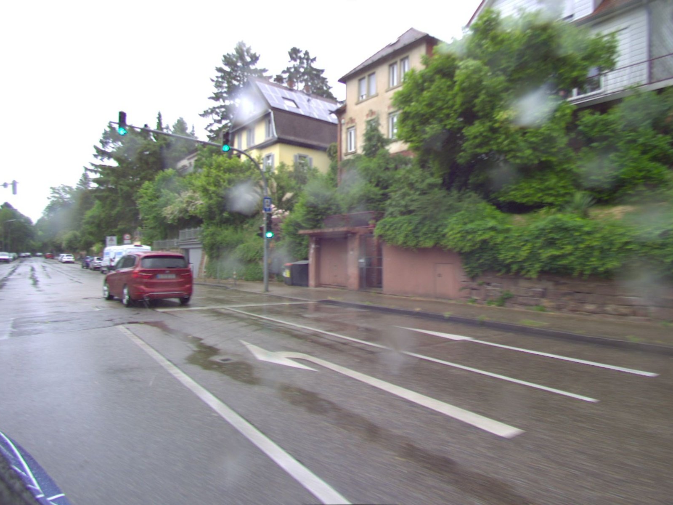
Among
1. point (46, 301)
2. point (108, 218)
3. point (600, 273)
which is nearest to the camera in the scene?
point (600, 273)

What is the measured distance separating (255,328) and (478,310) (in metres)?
15.6

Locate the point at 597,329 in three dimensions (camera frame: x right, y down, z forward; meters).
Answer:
(5.84, 1.68, 9.14)

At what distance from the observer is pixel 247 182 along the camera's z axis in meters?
28.1

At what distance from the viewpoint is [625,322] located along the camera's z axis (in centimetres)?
872

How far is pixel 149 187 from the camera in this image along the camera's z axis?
41629 mm

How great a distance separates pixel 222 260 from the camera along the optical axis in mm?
27348

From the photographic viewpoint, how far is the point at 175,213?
116 ft

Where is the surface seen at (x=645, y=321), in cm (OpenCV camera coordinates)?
(647, 140, 853)

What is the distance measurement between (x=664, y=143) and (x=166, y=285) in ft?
48.0

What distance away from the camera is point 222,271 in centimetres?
2704

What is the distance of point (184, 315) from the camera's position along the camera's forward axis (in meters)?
10.7

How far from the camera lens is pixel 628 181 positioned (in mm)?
11875

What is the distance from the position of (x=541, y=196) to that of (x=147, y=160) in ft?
152

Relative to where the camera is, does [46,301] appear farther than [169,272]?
Yes

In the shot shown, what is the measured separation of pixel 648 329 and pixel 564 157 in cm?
685

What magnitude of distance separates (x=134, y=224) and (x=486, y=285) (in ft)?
165

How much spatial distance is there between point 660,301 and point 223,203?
2472 cm

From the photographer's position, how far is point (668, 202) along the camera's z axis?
1123 centimetres

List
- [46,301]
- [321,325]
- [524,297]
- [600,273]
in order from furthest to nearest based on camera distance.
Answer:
[321,325] > [46,301] > [524,297] > [600,273]

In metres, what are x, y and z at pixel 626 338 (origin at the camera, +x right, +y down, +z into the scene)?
(6.21, 1.79, 8.75)

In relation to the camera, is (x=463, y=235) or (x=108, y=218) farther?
(x=108, y=218)

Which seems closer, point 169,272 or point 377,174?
point 169,272
